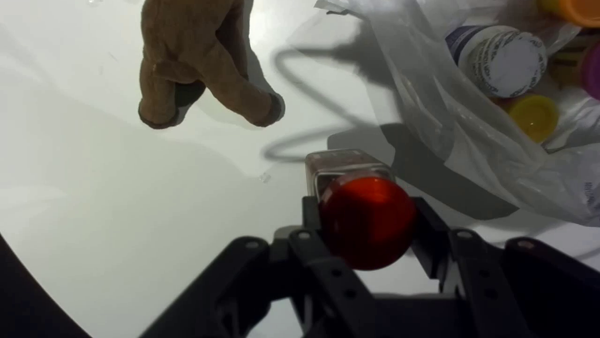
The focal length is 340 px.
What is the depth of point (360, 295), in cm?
8.8
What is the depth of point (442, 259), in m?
0.129
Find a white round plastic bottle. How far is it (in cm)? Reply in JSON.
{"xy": [497, 61], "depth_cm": 21.3}
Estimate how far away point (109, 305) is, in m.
0.413
